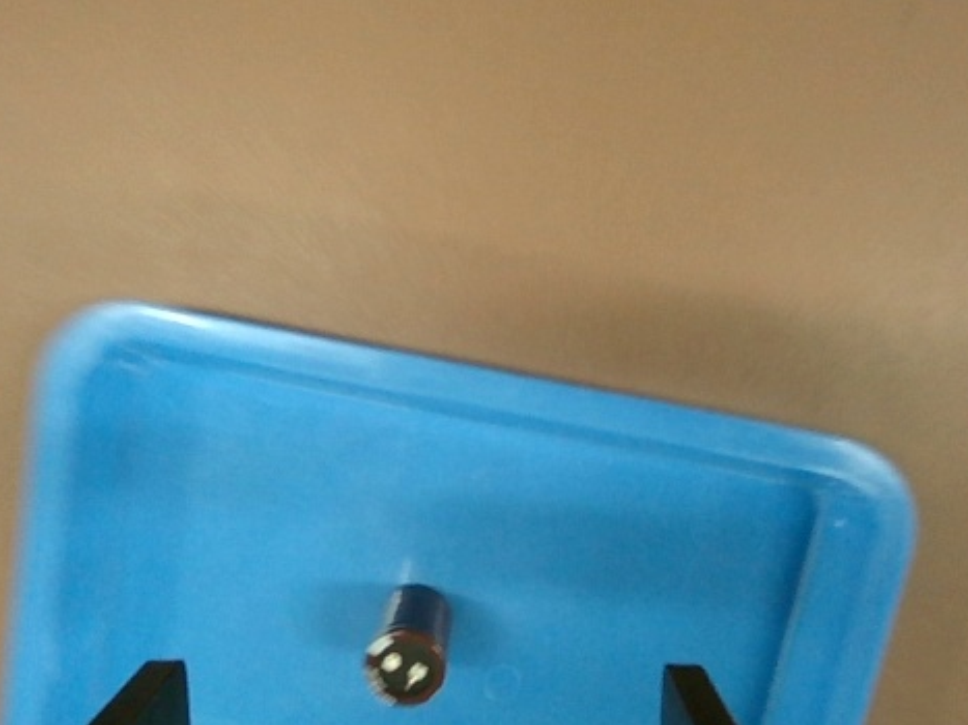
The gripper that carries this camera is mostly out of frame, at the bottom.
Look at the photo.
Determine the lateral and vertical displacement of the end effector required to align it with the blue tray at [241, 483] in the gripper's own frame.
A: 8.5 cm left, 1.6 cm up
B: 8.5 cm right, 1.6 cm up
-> A: 8.5 cm left, 1.6 cm up
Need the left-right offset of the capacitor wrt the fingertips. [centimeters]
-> 1.4 cm left
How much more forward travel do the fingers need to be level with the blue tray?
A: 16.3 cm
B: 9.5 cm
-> A: 16.3 cm
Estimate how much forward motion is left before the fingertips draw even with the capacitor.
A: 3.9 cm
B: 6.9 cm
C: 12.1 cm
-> C: 12.1 cm
